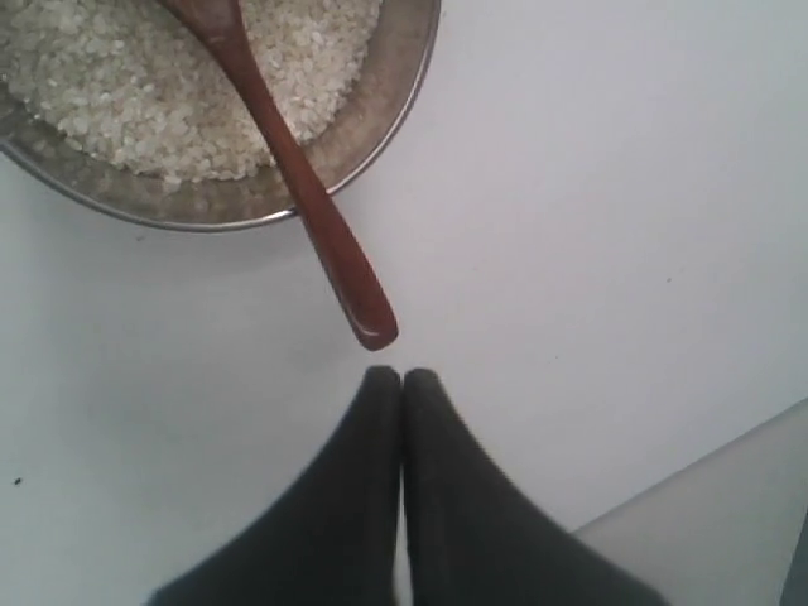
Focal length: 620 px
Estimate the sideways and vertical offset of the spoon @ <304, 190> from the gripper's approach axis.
left 1.1 in, then up 1.2 in
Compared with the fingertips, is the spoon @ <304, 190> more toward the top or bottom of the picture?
top
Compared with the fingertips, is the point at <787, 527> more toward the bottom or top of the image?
bottom
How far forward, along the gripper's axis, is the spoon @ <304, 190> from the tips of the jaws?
approximately 3.5 in
